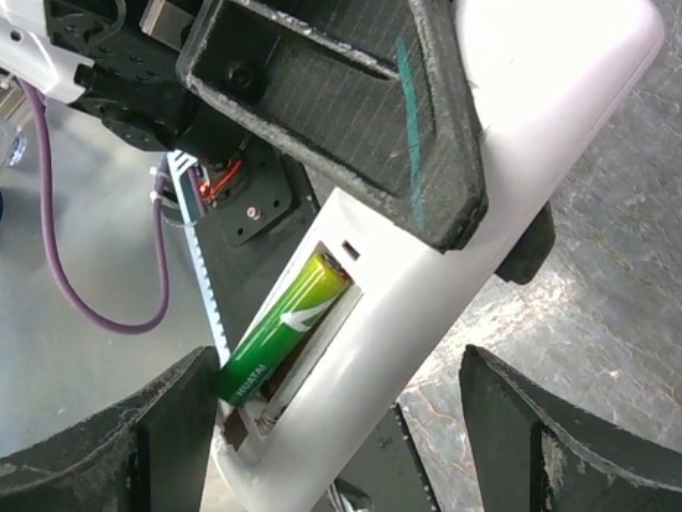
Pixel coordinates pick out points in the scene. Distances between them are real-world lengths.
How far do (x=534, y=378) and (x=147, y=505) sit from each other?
0.883 ft

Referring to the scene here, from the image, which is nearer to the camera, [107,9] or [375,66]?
[375,66]

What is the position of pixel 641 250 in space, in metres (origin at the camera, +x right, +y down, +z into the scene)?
(0.160, -0.003, 0.301)

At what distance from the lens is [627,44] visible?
3.89 inches

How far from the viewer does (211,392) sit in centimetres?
13.6

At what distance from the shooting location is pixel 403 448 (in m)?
0.351

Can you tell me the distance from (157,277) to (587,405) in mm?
382

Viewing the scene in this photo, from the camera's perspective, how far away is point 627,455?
0.076 metres

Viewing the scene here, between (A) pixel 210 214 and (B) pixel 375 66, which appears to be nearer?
(B) pixel 375 66

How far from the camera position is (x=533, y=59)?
10.2cm

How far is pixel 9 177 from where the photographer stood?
0.722m

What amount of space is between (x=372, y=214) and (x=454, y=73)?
0.109 feet

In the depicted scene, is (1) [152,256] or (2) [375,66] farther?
(1) [152,256]

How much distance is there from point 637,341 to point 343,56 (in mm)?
247

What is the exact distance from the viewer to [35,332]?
2.021 feet

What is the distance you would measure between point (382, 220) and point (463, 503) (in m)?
0.261

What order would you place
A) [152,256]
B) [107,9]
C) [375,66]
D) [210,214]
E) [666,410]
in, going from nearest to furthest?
[375,66], [107,9], [666,410], [210,214], [152,256]

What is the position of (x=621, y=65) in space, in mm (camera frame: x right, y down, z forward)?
(49, -33, 100)

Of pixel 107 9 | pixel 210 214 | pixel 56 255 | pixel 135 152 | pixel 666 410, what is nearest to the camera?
pixel 107 9

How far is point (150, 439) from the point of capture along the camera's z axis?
0.091 m

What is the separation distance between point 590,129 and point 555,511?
0.067 meters

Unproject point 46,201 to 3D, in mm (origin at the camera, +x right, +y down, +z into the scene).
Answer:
(-191, -35, 372)

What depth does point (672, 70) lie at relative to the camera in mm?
313
